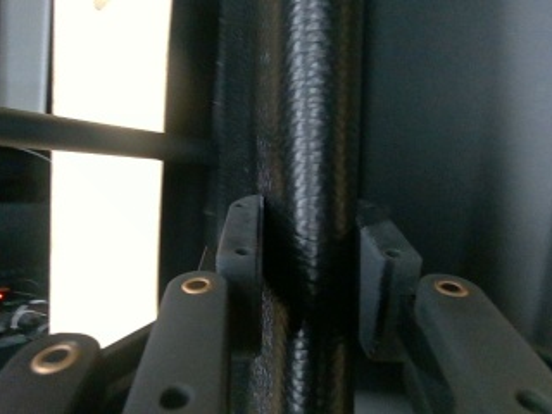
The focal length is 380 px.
| the spot at <233, 57> depth (from camera) | 171 millimetres. |
| closest between the spot at <328, 221> and the spot at <414, 213> | The spot at <328, 221>. |
| the spot at <328, 264> depth | 91 millimetres. |
| 3D dist the spot at <99, 226> to the spot at <328, 264> | 240 millimetres. |
| the spot at <326, 49> camera depth | 92 millimetres. |
| the spot at <211, 49> z distance from camera | 180 millimetres. |
| distance camera to the spot at <99, 226> | 281 millimetres. |
